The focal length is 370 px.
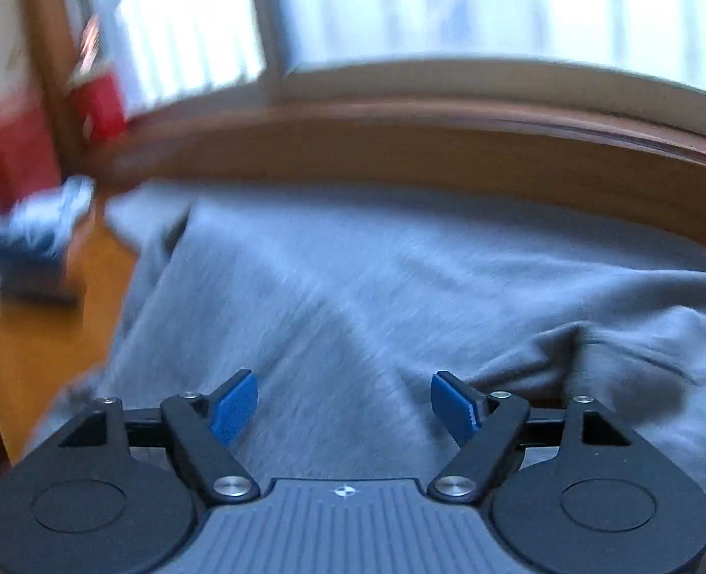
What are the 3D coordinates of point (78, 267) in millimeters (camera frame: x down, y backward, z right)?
(-30, -457, -416)

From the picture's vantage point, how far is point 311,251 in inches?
14.03

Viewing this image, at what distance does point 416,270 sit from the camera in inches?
11.90

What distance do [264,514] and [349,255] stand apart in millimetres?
297

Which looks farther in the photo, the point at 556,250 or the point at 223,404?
the point at 556,250

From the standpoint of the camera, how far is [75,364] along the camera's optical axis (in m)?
0.29

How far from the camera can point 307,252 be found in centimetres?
35.6

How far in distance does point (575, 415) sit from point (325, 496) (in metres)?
0.06

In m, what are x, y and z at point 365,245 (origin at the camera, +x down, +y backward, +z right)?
(-0.039, -0.347, 0.012)

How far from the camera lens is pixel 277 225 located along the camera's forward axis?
0.41 meters

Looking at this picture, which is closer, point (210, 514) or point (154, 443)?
point (210, 514)

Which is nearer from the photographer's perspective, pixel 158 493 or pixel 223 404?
pixel 158 493

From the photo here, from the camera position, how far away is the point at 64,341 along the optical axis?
1.043ft

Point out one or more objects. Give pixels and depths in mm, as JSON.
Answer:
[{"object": "grey cloth", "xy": [402, 282], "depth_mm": 293}]

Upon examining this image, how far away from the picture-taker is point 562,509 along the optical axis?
4.5cm

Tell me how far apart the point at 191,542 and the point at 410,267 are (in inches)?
10.98

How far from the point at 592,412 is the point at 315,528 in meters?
0.07

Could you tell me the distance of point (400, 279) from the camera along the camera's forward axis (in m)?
0.30
